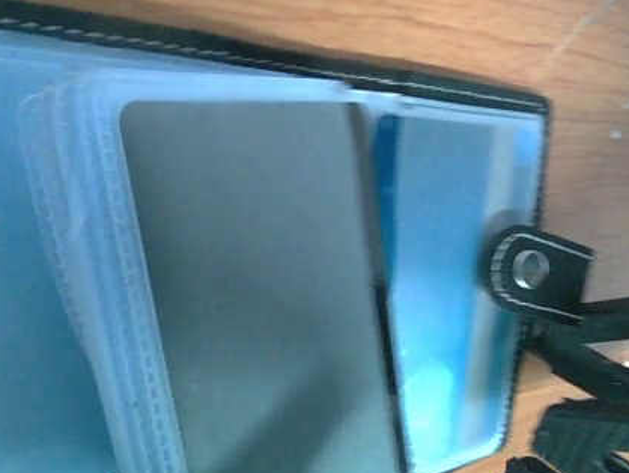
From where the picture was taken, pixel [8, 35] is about 87 millimetres away.
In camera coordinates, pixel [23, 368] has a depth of 91 millimetres.
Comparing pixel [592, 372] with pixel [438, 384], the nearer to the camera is pixel [438, 384].
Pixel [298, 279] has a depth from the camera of 96 millimetres.
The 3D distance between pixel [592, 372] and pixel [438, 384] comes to 59 millimetres.
